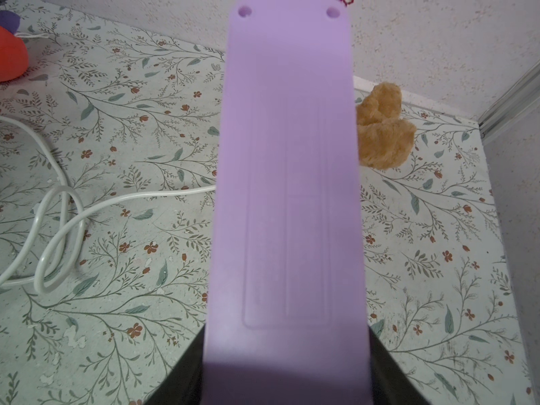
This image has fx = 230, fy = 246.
Prompt: Estimate the distance that separates the spot at (313, 86) and the spot at (157, 235).
[a] 13 inches
[b] 8 inches
Response: [a] 13 inches

Prompt: does the spot at (313, 86) exceed 2 inches in distance from the camera
[a] No
[b] Yes
Response: [b] Yes

Prompt: Is it the case that the spot at (157, 235) lies farther from the camera than the spot at (61, 120)?
[a] No
[b] Yes
Response: [a] No

Prompt: Tell me the distance from the camera to the spot at (134, 235).
[a] 6 inches
[b] 14 inches
[c] 3 inches
Response: [b] 14 inches

